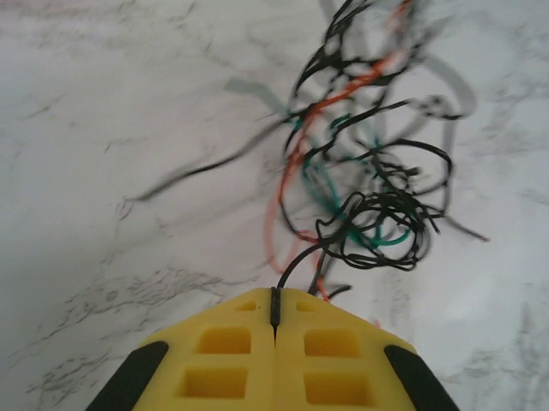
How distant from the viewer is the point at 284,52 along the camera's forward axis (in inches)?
9.56

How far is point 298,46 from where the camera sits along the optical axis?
0.819ft

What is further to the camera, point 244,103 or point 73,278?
point 244,103

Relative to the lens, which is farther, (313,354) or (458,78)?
(458,78)

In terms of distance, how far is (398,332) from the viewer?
0.193 m

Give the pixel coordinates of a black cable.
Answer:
(296, 258)

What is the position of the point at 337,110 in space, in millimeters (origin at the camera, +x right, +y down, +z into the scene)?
(46, -68, 239)

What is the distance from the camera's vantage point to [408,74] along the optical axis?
0.901 ft

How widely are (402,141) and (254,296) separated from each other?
20.3cm

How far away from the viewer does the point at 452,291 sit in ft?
0.702

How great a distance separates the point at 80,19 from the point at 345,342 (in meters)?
0.237

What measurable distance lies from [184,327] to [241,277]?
0.356ft

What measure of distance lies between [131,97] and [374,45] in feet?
0.646

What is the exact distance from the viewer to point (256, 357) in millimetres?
61

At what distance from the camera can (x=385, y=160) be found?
9.26 inches

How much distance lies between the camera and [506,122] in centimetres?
29.1

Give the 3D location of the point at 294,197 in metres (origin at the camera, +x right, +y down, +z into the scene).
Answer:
(0.013, -0.005, 0.204)

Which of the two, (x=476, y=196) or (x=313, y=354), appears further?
(x=476, y=196)
